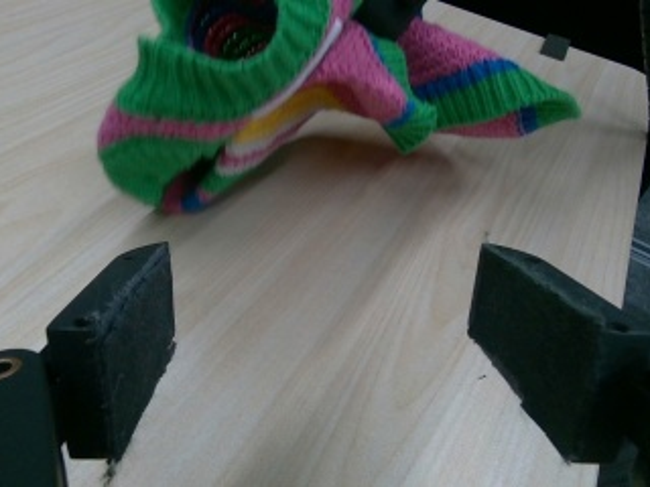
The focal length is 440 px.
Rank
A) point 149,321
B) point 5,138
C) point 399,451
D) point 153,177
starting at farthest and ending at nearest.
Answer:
1. point 5,138
2. point 153,177
3. point 399,451
4. point 149,321

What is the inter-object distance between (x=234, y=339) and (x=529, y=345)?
11.2 cm

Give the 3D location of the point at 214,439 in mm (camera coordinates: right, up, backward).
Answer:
(-37, -66, -145)

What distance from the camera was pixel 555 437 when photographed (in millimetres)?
80

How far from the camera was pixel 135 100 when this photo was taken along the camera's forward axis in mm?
149

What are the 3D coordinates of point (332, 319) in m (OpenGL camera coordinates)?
(0.002, -0.032, -0.184)

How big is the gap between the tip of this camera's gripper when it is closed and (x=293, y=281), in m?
0.08

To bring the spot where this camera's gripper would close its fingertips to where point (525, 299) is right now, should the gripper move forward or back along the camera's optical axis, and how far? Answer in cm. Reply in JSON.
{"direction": "back", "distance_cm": 2.7}

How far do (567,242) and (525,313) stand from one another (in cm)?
17.6

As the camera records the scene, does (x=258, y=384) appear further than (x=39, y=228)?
No

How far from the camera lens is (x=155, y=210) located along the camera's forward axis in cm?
20.4

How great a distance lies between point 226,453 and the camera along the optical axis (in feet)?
0.47

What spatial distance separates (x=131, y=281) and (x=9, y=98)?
23.4cm

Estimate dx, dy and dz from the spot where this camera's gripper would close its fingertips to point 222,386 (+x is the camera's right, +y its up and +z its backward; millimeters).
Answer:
(-36, -44, -43)

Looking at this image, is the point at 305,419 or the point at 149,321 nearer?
the point at 149,321

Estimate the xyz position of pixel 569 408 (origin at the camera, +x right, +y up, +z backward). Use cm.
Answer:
(4.0, -2.7, -7.6)

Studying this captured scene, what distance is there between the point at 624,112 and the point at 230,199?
0.31m

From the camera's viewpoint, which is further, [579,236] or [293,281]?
[579,236]

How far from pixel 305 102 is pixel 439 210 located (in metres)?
0.10

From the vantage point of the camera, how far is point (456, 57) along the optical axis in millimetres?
229

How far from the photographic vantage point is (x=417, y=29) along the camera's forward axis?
0.747 feet

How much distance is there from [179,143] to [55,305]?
8.1 cm

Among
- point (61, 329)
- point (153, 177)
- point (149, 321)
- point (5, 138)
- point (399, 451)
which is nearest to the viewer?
point (61, 329)

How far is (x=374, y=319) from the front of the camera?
18.8 centimetres

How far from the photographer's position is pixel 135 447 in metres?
0.14

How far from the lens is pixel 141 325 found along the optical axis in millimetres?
81

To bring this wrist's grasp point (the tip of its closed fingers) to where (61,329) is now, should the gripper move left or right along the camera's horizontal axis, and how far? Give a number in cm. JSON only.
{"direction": "left", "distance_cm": 3.9}
